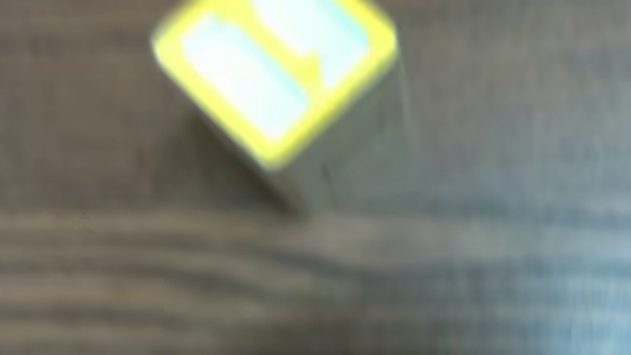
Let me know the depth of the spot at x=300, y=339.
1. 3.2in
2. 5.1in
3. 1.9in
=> 2
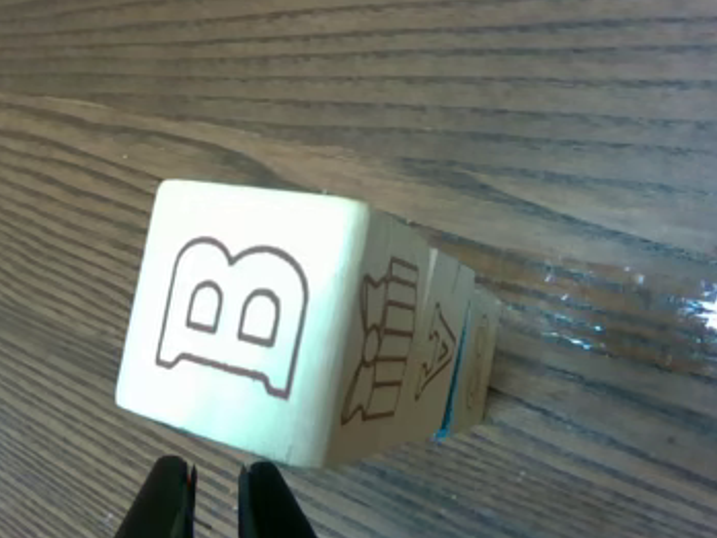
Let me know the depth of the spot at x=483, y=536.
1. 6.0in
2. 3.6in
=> 1
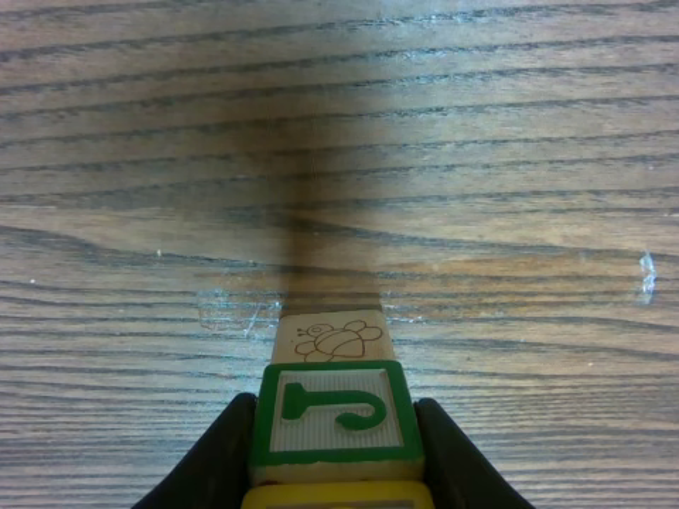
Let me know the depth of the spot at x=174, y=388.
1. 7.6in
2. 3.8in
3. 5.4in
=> 3
